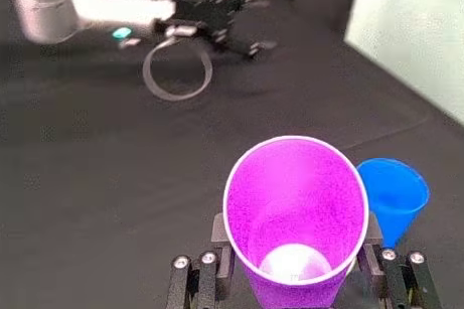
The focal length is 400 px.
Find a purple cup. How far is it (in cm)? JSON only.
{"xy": [296, 203], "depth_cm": 18.9}
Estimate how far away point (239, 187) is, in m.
0.167
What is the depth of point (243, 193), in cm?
17.2
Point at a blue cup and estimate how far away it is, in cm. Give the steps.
Pixel: (397, 189)
Edges: (383, 158), (409, 225)
Apparent span = sqrt((409 - 383)**2 + (225 - 158)**2) = 72 px
Actual span ~ 6.6 cm
Depth = focal length * actual span / apparent span = 400 * 6.6 / 72 = 36.7 cm
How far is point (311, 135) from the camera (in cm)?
52.3
